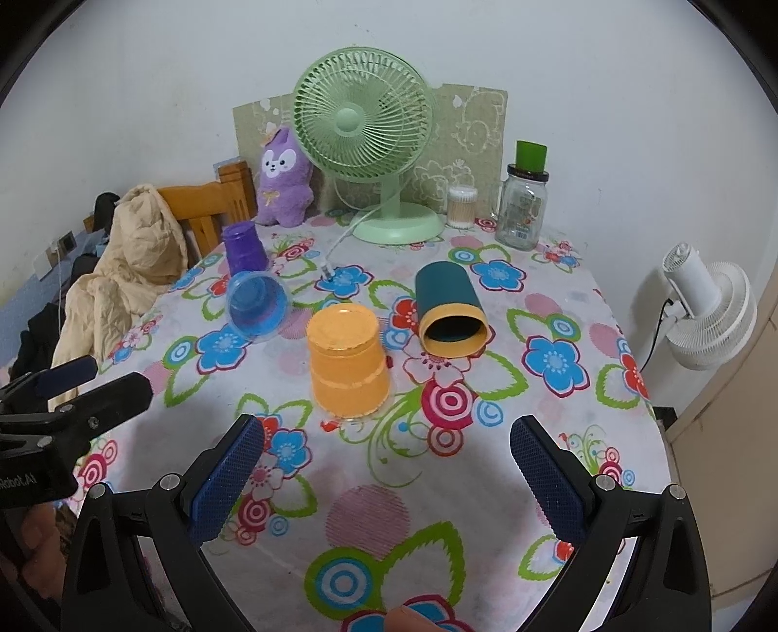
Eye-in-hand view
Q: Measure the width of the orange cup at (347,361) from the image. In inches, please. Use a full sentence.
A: The breadth of the orange cup at (347,361) is about 2.3 in.
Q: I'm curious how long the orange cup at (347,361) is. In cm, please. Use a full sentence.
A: Taking its longest dimension, the orange cup at (347,361) measures about 9.2 cm.
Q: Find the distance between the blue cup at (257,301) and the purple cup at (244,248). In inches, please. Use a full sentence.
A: The vector from the blue cup at (257,301) to the purple cup at (244,248) has a length of 4.1 in.
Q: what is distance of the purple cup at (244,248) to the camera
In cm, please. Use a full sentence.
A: Seen from the camera, the purple cup at (244,248) lies at a depth of 39.0 cm.
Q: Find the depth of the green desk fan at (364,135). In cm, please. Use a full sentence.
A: The depth of the green desk fan at (364,135) is 33.6 cm.
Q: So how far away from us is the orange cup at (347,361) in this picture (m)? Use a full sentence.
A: From the viewpoint of this photo, the orange cup at (347,361) is 0.206 m away.
